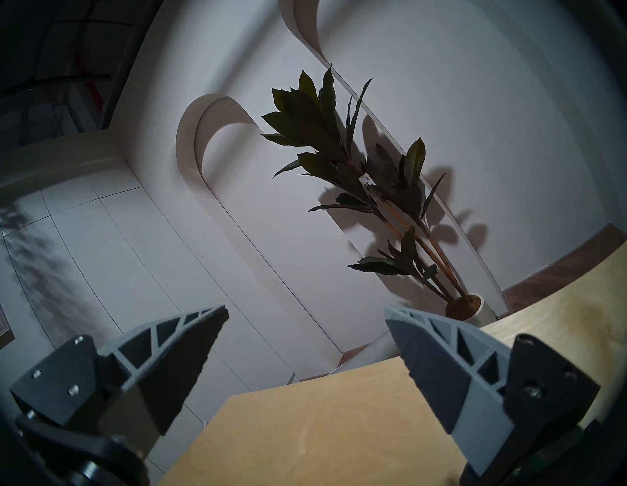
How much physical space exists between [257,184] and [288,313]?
100.3 centimetres

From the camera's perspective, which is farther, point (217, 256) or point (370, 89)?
point (217, 256)

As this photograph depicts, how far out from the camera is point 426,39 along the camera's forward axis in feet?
3.236

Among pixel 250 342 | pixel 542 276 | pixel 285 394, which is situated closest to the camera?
pixel 285 394

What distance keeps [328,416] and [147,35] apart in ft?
8.195

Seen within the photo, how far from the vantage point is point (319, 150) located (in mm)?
971

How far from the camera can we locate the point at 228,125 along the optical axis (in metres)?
1.644

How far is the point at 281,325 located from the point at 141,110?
208.7 cm

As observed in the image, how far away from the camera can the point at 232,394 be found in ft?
5.295

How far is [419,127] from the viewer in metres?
1.174

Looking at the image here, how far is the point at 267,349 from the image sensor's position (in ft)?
6.604

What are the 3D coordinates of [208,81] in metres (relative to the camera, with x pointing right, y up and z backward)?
(-0.625, 1.006, -1.375)

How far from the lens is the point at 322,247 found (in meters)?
1.671

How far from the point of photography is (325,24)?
115.3cm

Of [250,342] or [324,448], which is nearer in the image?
[324,448]

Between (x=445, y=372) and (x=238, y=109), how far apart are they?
6.016 feet

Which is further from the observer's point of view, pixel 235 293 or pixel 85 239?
pixel 235 293

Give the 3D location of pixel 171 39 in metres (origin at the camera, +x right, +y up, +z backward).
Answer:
(-0.946, 1.405, -1.364)

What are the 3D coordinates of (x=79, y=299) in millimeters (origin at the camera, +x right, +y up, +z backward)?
(-1401, -357, -1225)

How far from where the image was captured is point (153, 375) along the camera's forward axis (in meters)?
0.065

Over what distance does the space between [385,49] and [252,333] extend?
2.181 meters

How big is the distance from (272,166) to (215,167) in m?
0.546

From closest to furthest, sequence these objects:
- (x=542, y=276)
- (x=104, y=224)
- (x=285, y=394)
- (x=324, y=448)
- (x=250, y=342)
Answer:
(x=324, y=448) → (x=285, y=394) → (x=542, y=276) → (x=104, y=224) → (x=250, y=342)
